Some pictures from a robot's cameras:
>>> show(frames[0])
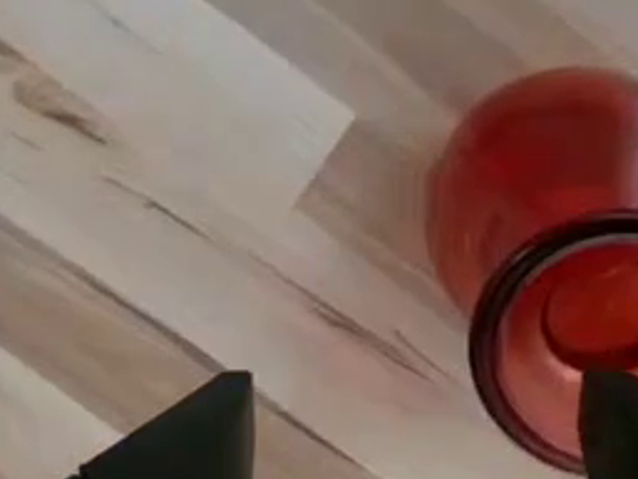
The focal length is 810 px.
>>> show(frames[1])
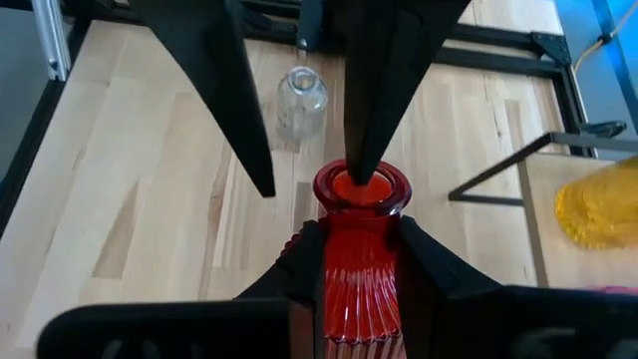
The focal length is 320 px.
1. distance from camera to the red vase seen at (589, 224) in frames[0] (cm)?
11.8 cm
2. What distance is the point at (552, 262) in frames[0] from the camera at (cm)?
11.9 cm
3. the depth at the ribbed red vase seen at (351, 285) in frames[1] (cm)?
10.0 cm
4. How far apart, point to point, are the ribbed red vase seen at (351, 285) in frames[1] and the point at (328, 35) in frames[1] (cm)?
45.6 cm
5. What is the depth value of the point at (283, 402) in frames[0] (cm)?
25.0 cm
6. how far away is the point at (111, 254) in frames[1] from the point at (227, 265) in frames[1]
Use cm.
12.8 cm
